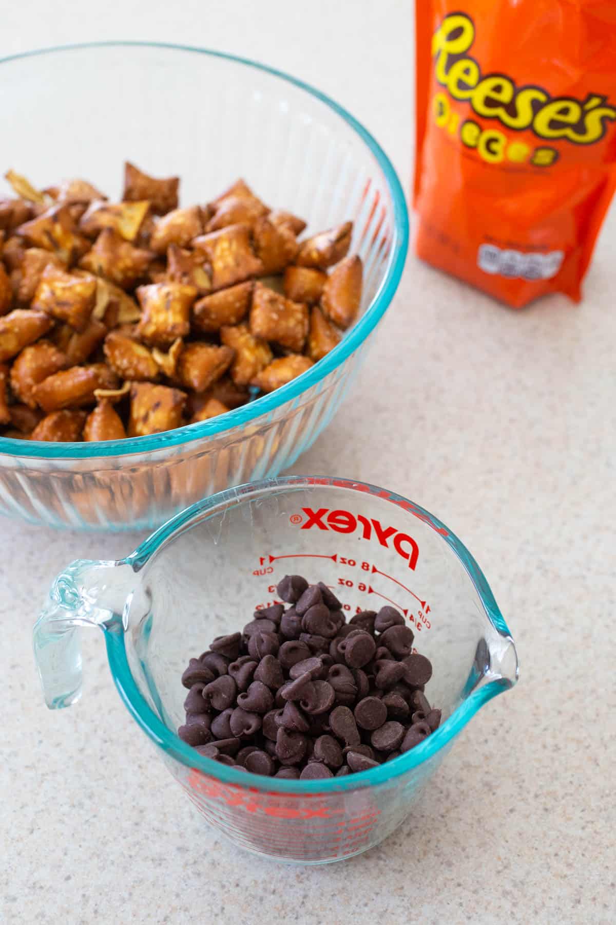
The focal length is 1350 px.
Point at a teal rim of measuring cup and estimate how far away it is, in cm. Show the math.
Location: (277, 783)
Edge pixels: (108, 656), (510, 639)
Span in the image = sqrt((510 - 108)^2 + (656 - 639)^2) = 402 px
Actual span: about 10.0 cm
Distance from the camera = focal length * actual span / span in the image = 1350 * 10.0 / 402 = 33.6 cm
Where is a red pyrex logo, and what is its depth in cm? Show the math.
Location: (367, 530)
Edge pixels: (302, 510), (418, 549)
Span in the image = sqrt((418 - 302)^2 + (549 - 510)^2) = 122 px
Actual span: about 3.6 cm
Distance from the camera = focal length * actual span / span in the image = 1350 * 3.6 / 122 = 39.8 cm
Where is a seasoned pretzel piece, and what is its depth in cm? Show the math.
Location: (74, 387)
Edge pixels: (36, 399), (114, 374)
Span in the image = sqrt((114 - 36)^2 + (399 - 374)^2) = 82 px
Actual span: about 2.6 cm
Distance from the camera = focal length * actual span / span in the image = 1350 * 2.6 / 82 = 42.8 cm
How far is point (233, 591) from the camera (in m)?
0.41
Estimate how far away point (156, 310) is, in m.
0.44
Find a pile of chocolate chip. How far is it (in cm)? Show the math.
Location: (308, 690)
Edge pixels: (185, 703), (430, 675)
Span in the image = sqrt((430 - 185)^2 + (703 - 675)^2) = 247 px
Actual span: about 6.6 cm
Distance from the camera = focal length * actual span / span in the image = 1350 * 6.6 / 247 = 36.1 cm
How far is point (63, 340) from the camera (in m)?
0.44
